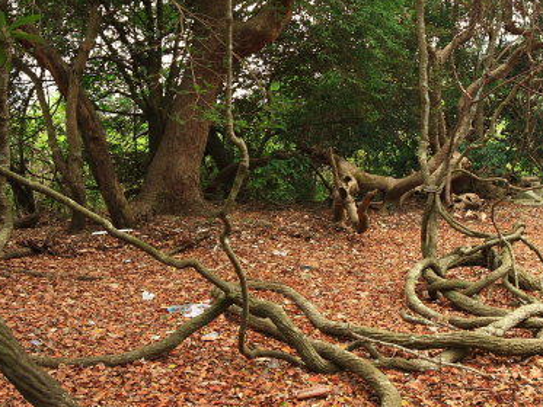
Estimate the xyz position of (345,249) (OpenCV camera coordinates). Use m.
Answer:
(0.87, 0.53, 6.82)

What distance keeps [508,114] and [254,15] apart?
7.80 m

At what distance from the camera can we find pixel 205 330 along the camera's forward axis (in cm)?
397

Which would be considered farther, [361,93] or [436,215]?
[361,93]

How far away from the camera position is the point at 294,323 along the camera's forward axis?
396cm

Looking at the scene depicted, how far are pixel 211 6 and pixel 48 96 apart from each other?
115 inches

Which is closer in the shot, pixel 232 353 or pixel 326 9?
pixel 232 353

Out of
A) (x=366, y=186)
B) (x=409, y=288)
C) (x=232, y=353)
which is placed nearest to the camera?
(x=232, y=353)

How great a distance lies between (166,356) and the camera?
3.50 metres

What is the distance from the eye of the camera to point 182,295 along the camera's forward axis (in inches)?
189

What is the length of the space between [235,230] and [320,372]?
13.9ft

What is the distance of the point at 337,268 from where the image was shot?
596 centimetres

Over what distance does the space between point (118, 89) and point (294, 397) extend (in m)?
7.51

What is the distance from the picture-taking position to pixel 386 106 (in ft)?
35.2

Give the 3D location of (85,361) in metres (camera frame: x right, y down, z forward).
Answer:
(-1.01, 0.86, 3.27)

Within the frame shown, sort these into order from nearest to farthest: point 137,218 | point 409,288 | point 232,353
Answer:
point 232,353 < point 409,288 < point 137,218

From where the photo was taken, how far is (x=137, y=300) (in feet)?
15.4

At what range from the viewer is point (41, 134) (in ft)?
31.8

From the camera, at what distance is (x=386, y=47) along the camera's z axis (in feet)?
32.1

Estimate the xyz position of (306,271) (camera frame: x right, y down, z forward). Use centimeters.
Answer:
(35, 66, 579)

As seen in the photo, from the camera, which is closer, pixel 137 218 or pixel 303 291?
pixel 303 291

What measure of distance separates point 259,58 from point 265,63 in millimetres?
154

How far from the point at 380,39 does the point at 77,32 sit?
461 centimetres
